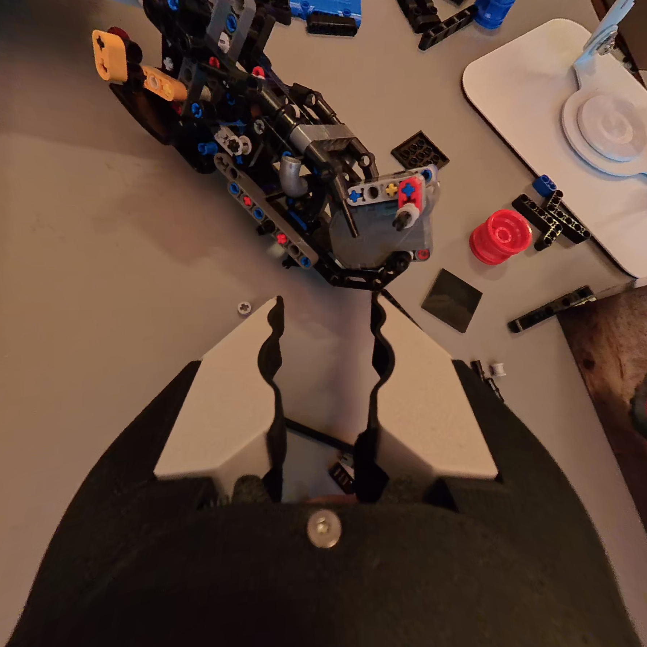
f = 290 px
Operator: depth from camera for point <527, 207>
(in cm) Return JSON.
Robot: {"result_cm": 21.1}
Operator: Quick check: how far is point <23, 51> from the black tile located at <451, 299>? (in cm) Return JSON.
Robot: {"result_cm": 31.5}
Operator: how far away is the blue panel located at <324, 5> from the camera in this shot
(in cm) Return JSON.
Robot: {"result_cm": 22.7}
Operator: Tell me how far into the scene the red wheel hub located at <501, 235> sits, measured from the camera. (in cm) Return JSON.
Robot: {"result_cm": 19.5}
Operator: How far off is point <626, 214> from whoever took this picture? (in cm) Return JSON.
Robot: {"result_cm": 22.8}
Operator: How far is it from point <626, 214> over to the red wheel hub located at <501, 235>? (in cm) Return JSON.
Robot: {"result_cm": 12.7}
